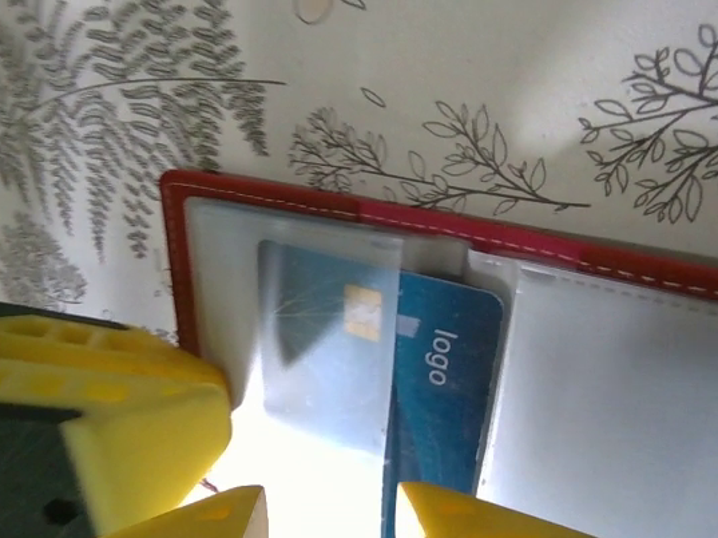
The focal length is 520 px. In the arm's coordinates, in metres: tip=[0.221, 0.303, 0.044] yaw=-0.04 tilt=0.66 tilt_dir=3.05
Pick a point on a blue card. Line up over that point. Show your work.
Blue card: pixel (445, 378)
Going straight down, the gripper lands at: (407, 434)
Gap right in the image: about 0.007 m
Gap up in the image: about 0.017 m
Image right, in the arm's axes = (cos(yaw), sin(yaw)) = (cos(-0.04), sin(-0.04)) = (0.999, -0.040)
Image up, in the arm's axes = (-sin(yaw), cos(yaw)) = (0.040, 0.999)
Move = gap right * image right + gap up * image up = 0.007 * (0.999, -0.040) + 0.017 * (0.040, 0.999) = (0.008, 0.017) m
New position = tip + move = (0.221, 0.303) + (0.008, 0.017) = (0.229, 0.320) m
Distance to move = sqrt(0.008^2 + 0.017^2) = 0.019 m
Lined up already (within 0.02 m)? 0.019 < 0.02, so yes
